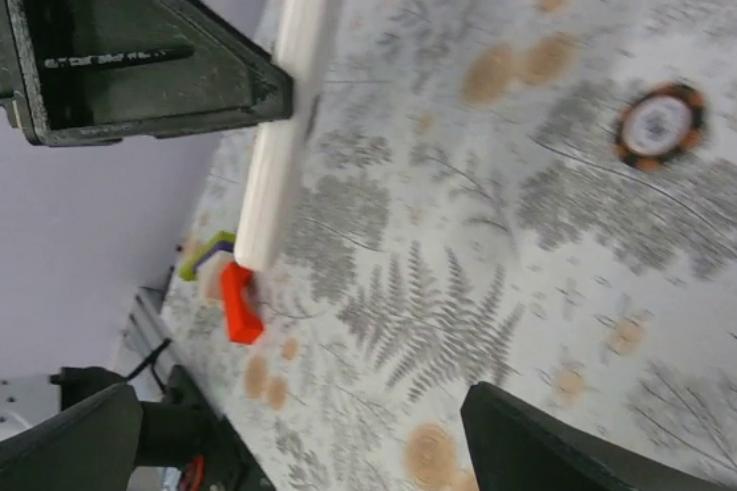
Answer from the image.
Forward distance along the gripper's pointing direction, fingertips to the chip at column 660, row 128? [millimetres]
155 millimetres.
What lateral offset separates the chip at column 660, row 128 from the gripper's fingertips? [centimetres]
Right by 16.5 centimetres.
